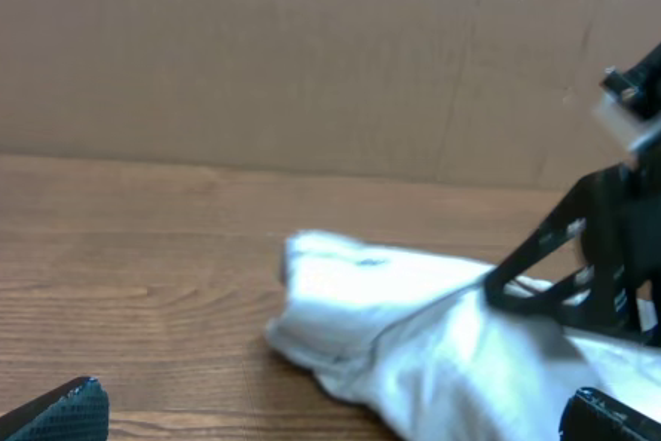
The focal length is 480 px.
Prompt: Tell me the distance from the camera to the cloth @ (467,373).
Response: About 9.8 inches.

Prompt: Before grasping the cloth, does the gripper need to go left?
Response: No.

